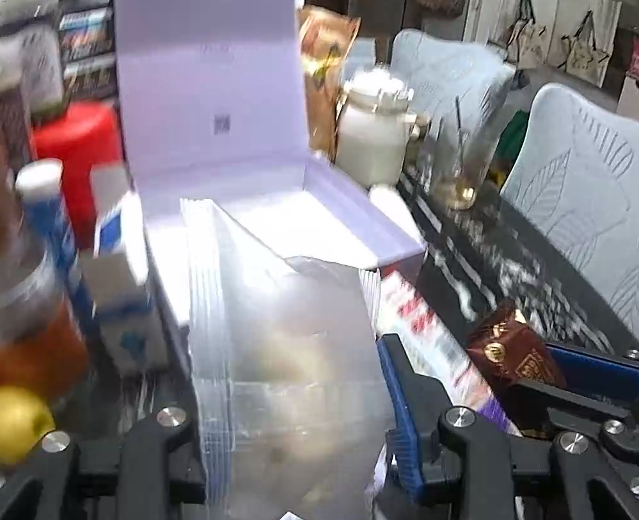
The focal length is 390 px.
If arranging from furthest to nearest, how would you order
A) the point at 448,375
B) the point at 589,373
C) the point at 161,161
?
1. the point at 161,161
2. the point at 448,375
3. the point at 589,373

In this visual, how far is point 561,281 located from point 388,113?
0.984 ft

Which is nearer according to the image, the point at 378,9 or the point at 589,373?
the point at 589,373

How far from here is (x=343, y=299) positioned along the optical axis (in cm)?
11.5

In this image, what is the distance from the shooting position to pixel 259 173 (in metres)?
0.46

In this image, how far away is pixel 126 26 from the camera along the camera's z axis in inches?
12.93

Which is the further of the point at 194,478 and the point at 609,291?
the point at 609,291

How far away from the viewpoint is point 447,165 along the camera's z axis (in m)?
0.50

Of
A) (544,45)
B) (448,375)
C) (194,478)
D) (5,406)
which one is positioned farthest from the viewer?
(544,45)

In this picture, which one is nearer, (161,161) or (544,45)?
(161,161)

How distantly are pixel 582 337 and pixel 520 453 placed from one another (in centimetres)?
36.0

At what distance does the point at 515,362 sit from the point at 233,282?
11.7 cm

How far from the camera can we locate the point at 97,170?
0.27 m

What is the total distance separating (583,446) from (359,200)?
14.31 inches

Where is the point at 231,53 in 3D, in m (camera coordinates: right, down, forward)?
(-0.100, -0.234, 0.395)

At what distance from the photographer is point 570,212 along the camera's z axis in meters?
0.51

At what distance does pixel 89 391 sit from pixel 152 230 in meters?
0.20

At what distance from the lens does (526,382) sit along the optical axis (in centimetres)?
13.3

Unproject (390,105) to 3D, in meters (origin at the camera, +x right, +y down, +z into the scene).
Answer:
(0.088, -0.187, 0.448)

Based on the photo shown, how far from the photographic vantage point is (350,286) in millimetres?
119

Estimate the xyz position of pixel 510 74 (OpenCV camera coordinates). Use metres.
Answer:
(0.352, -0.332, 0.596)

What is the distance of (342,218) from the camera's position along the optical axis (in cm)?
44.5

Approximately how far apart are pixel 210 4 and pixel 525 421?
471 mm
